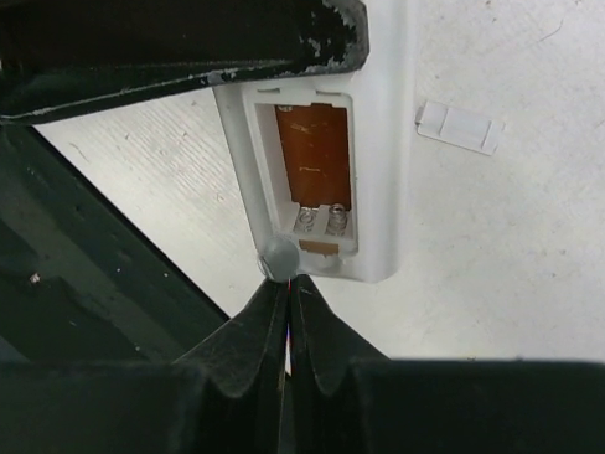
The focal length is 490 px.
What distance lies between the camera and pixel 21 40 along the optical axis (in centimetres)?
9.8

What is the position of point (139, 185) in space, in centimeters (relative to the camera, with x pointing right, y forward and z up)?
(-11.3, 33.7, 2.9)

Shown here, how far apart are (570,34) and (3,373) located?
0.363m

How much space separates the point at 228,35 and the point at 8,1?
0.040 meters

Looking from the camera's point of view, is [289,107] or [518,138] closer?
[289,107]

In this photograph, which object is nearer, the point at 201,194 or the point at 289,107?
the point at 289,107

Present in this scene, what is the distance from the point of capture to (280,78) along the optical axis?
94mm

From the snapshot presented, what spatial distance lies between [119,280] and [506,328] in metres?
0.284

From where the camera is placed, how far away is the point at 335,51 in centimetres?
8.8

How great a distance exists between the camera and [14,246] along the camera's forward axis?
1.141ft

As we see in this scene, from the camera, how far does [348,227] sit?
5.40 inches

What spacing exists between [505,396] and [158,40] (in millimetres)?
87

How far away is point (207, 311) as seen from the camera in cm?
35.9

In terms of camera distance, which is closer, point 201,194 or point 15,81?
point 15,81

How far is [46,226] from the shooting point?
34.5 cm

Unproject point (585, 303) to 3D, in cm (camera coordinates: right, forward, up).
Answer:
(20.4, 35.2, -5.5)

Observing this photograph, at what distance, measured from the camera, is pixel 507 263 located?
34.6cm

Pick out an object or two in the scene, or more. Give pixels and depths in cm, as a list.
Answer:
- white remote (379,71): 9.7 cm
- loose cover (458,128): 32.4 cm
- battery (277,254): 14.1 cm
